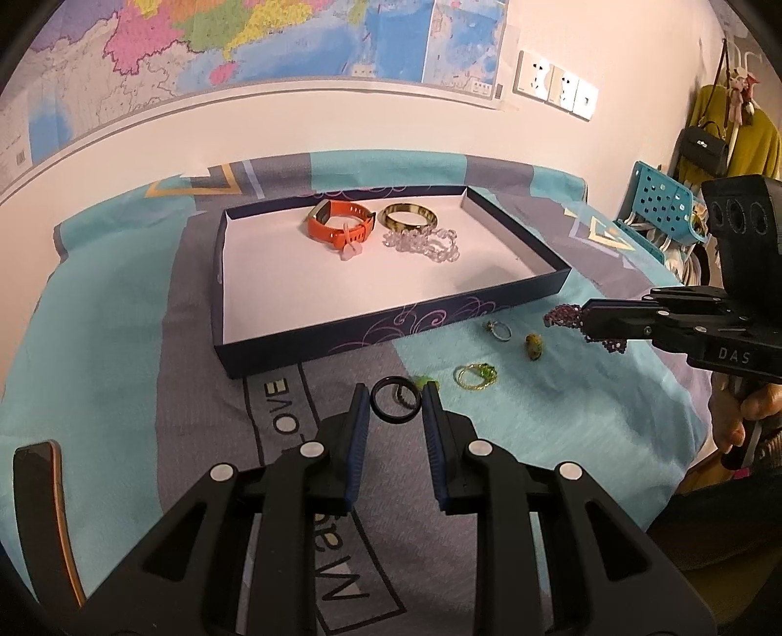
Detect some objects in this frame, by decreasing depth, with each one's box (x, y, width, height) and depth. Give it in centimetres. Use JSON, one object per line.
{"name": "gold ring", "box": [378, 203, 59, 29], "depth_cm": 31.1}
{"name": "orange smart band", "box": [306, 200, 69, 50], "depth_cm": 27.1}
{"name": "silver ring", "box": [485, 321, 27, 21], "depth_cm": 22.4}
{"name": "green brown bead", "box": [525, 333, 18, 28], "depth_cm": 20.4}
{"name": "gold ring", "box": [455, 363, 43, 27], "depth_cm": 19.0}

